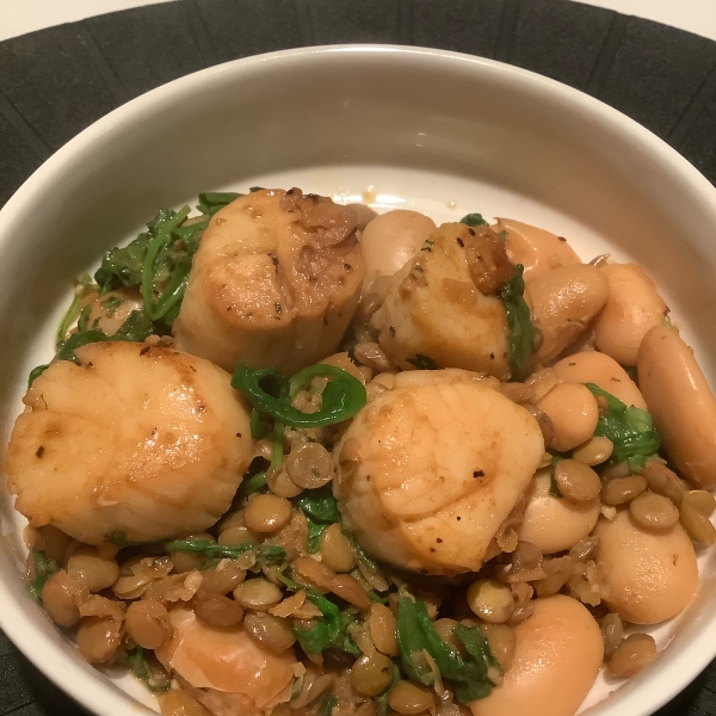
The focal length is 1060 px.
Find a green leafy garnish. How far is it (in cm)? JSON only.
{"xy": [285, 389], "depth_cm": 17.2}
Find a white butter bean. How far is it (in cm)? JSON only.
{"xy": [646, 569], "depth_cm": 16.9}
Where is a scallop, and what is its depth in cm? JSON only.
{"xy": [434, 473], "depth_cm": 15.5}
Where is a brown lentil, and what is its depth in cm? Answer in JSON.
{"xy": [63, 598], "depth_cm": 15.9}
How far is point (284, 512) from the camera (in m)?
0.16
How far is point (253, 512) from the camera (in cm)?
16.2
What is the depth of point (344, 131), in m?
0.22
